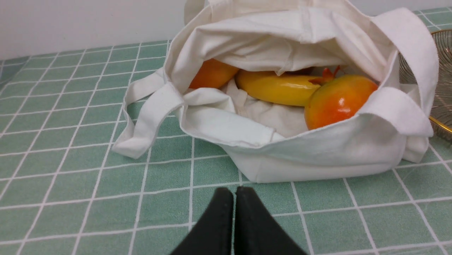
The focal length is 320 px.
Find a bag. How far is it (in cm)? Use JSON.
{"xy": [317, 156], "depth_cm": 26.0}
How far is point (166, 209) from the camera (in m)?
0.305
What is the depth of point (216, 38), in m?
0.313
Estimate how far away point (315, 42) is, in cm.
29.7
